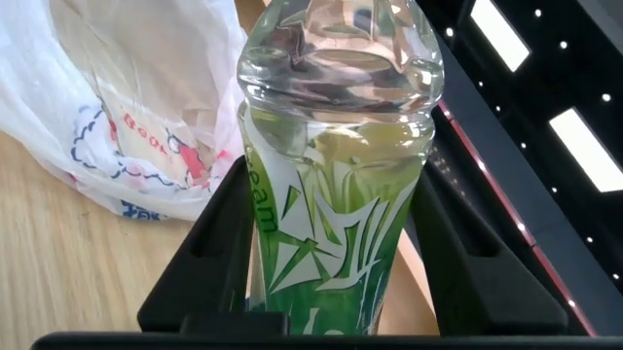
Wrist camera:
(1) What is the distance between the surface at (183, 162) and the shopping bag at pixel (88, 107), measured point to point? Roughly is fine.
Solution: Around 0.15 m
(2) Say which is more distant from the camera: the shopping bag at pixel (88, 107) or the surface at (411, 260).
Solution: The surface at (411, 260)
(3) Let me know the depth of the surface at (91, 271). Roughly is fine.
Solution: Around 0.20 m
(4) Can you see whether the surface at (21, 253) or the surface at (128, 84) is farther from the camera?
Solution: The surface at (128, 84)
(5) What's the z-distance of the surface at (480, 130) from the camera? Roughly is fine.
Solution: Around 2.18 m
